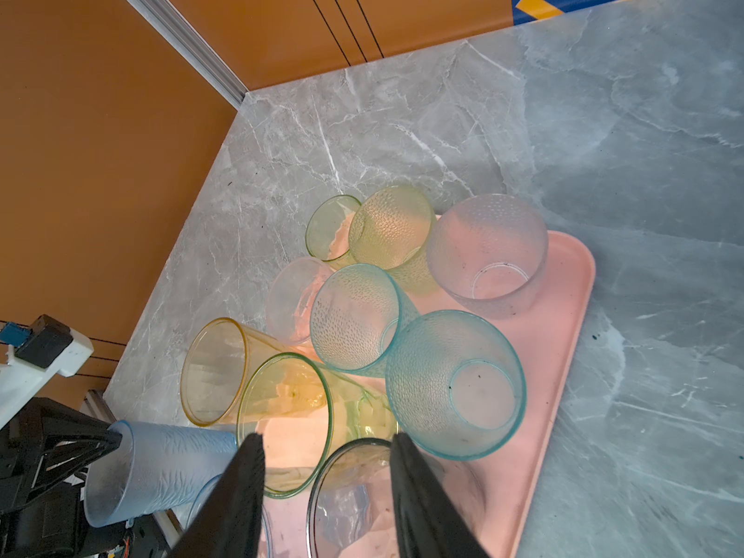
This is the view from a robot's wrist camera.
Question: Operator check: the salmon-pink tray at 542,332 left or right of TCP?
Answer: Right.

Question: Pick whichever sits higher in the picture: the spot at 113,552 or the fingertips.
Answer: The fingertips.

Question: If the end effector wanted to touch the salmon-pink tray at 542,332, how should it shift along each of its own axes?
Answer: 17.4 cm to the right, then 7.1 cm down, then 15.3 cm forward.

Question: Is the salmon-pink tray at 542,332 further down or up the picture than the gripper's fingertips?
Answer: Up.

